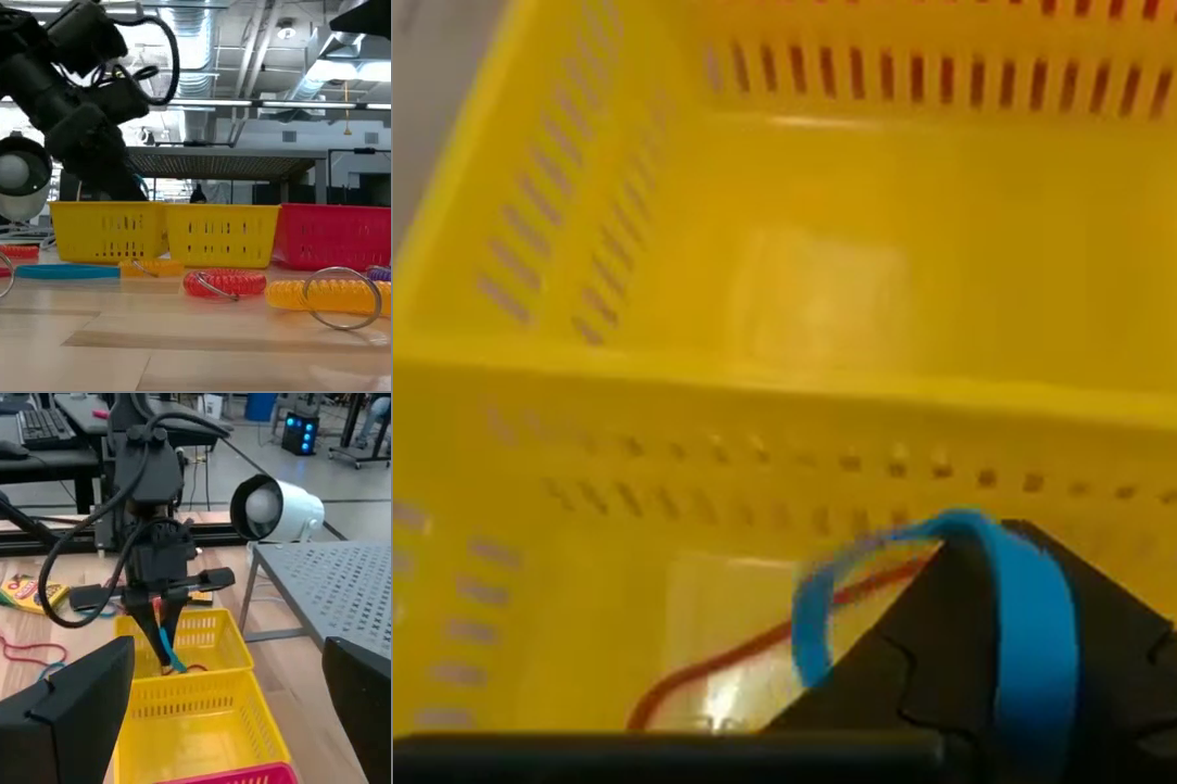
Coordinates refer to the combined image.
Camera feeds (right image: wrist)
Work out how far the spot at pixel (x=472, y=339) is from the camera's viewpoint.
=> Around 12.8 centimetres.
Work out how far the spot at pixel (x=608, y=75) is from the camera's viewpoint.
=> Around 18.3 centimetres.
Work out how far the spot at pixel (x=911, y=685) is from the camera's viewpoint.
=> Around 6.3 centimetres.
